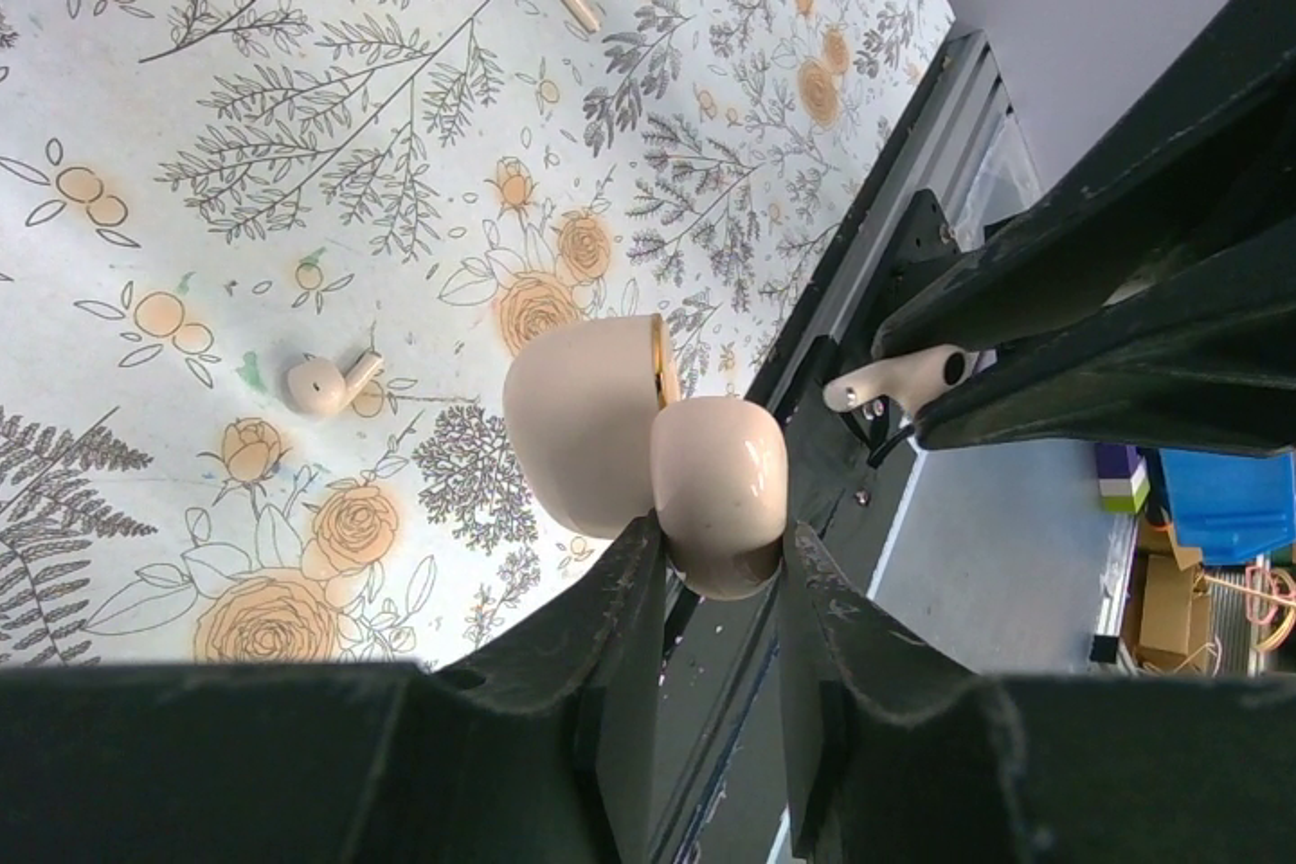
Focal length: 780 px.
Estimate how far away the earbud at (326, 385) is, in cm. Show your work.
Real size ≈ 2.4 cm
Edge pixels: (289, 389), (370, 381)
Size in pixels = √((370 - 289)² + (389 - 381)²) = 81 px
Distance = focal length · real size / size in pixels = 780 · 2.4 / 81 = 23.1 cm
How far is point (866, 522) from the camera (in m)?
0.47
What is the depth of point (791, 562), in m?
0.12
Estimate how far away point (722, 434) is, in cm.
11.8
